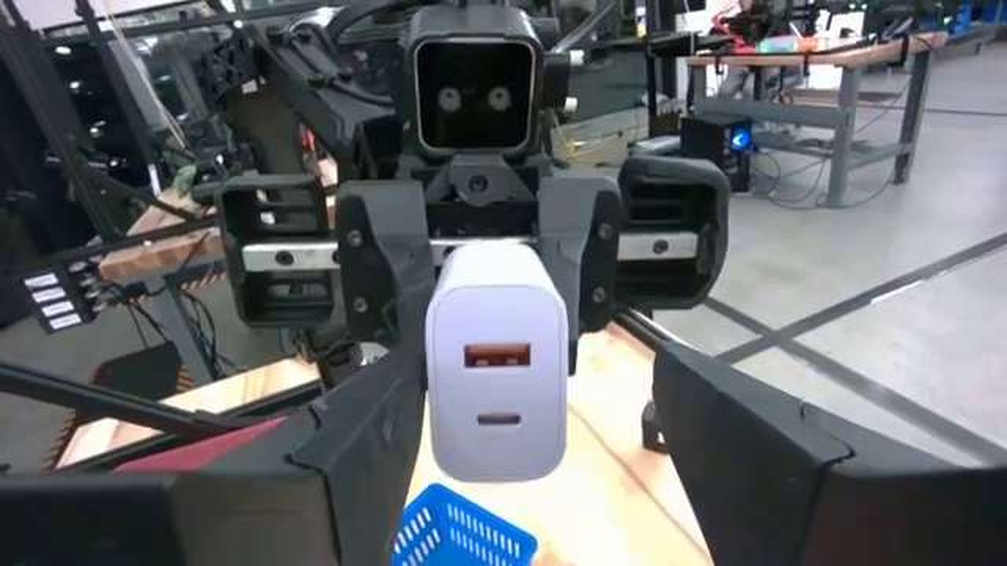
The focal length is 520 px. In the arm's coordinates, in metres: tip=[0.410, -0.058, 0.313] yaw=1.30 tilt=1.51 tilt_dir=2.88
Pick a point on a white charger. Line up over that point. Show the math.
White charger: at (497, 332)
Spot straight below the gripper: (551, 365)
Error right in the picture ≈ -0.008 m
Error up in the picture ≈ -0.011 m (as if seen from straight overhead; perspective puts the point's pixel above the landing spot)
Picture right, in the arm's axes = (cos(yaw), sin(yaw)) = (cos(1.30), sin(1.30)) = (0.267, 0.964)
Picture up, in the arm's axes = (-sin(yaw), cos(yaw)) = (-0.964, 0.267)
Move = error right × picture right + error up × picture up = -0.008 × (0.267, 0.964) + (-0.011) × (-0.964, 0.267) = (0.008, -0.011) m
Target = tip + move = (0.410, -0.058) + (0.008, -0.011) = (0.418, -0.069) m
Length of the move = √(0.008² + (-0.011)²) = 0.014 m
Lined up before the move (within 0.02 m)? 0.014 < 0.02, so yes
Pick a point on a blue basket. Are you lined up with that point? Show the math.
Blue basket: at (452, 535)
Spot straight below the gripper: (551, 365)
Error right in the picture ≈ -0.116 m
Error up in the picture ≈ 0.218 m (as if seen from straight overhead; perspective puts the point's pixel below the landing spot)
Picture right, in the arm's axes = (cos(yaw), sin(yaw)) = (cos(1.30), sin(1.30)) = (0.267, 0.964)
Picture up, in the arm's axes = (-sin(yaw), cos(yaw)) = (-0.964, 0.267)
Move = error right × picture right + error up × picture up = -0.116 × (0.267, 0.964) + 0.218 × (-0.964, 0.267) = (-0.241, -0.054) m
Target = tip + move = (0.410, -0.058) + (-0.241, -0.054) = (0.169, -0.112) m
Length of the move = √((-0.241)² + (-0.054)²) = 0.247 m
Lined up (within 0.02 m)? 0.247 ≥ 0.02, so no
